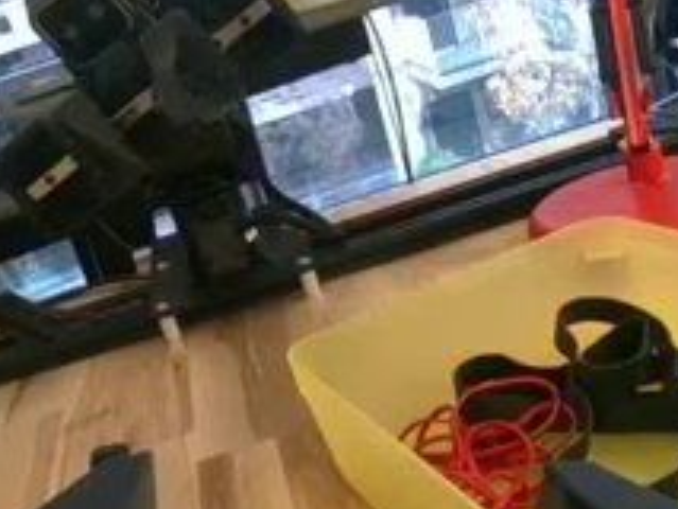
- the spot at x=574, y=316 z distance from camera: 0.506 m
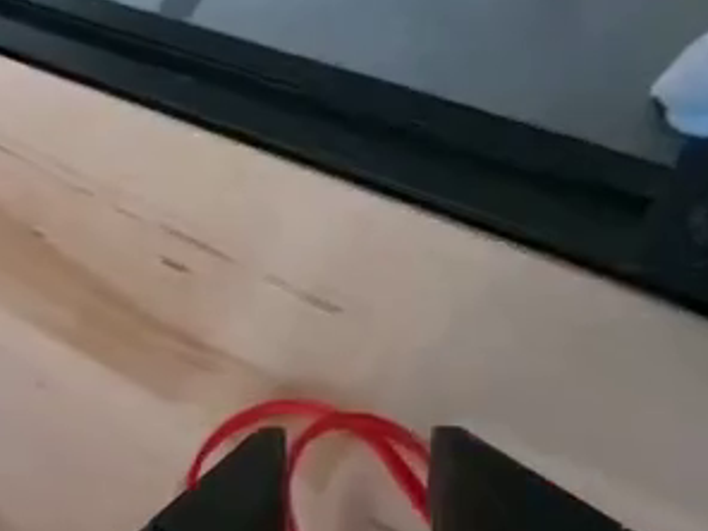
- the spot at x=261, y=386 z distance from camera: 0.127 m
